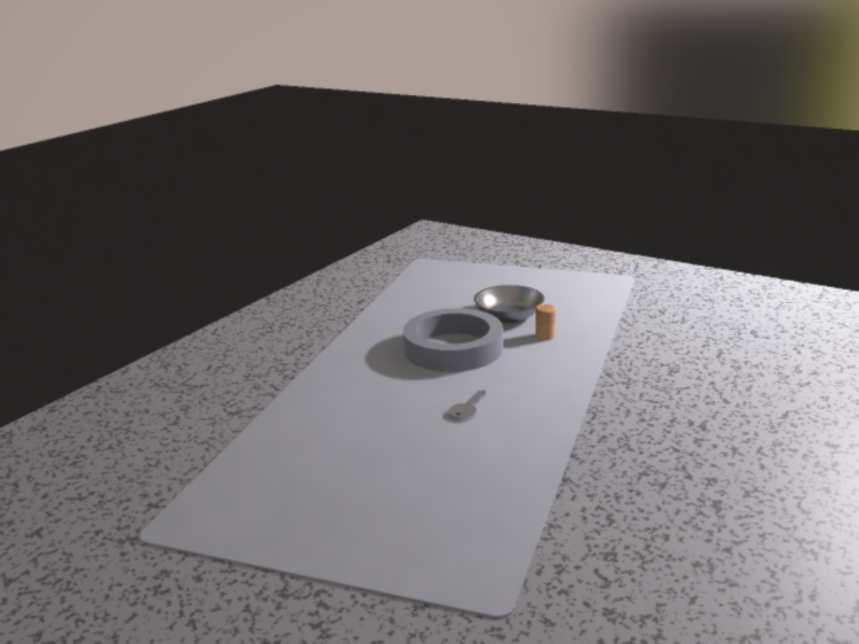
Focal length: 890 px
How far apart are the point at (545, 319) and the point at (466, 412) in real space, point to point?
17 cm.
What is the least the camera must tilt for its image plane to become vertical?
24 degrees.
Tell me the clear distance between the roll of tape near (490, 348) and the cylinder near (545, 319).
4 cm.
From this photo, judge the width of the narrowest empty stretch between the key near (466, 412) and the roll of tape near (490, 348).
5 cm.
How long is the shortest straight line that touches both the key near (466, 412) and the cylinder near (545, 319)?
13 cm.
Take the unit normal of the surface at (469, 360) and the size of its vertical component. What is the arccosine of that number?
90 degrees.
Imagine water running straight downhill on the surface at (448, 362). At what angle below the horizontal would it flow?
90 degrees.
